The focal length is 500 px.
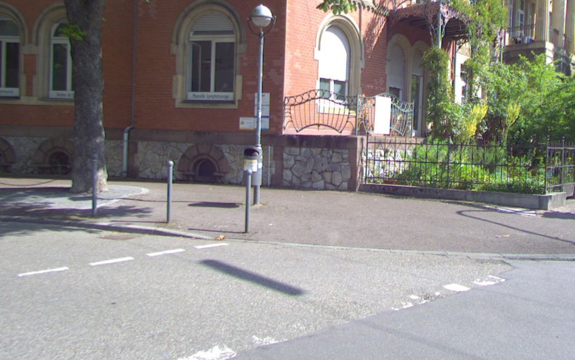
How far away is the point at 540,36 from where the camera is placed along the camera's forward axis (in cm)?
2073

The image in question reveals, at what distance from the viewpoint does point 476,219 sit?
9.04m

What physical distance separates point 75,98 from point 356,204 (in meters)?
6.27

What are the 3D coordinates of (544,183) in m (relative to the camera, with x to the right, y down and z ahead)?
(5.62, 0.08, 10.63)

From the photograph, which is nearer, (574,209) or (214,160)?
(574,209)

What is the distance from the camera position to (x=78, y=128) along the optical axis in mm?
10782

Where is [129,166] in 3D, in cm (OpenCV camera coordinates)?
(-436, -38, 1421)

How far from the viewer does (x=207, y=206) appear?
956 cm

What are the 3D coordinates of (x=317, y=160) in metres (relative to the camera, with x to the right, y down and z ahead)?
(0.75, -0.48, 12.44)

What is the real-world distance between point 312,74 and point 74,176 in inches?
248

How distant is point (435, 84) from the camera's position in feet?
47.5

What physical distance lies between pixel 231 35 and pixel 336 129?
12.6ft

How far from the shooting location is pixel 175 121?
13.7 meters

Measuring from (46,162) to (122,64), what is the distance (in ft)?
11.5

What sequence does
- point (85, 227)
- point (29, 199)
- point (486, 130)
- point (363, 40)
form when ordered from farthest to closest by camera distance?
point (486, 130) → point (363, 40) → point (29, 199) → point (85, 227)

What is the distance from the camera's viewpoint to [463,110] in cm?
1411

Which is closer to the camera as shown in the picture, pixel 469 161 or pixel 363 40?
pixel 469 161

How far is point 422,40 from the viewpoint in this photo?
56.3 feet

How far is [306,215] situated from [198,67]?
30.4ft

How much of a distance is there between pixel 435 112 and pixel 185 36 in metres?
7.37

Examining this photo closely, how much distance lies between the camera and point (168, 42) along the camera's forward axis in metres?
13.6

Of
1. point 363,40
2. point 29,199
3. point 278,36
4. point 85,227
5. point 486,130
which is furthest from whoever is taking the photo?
point 486,130

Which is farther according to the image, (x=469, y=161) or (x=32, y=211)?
(x=469, y=161)
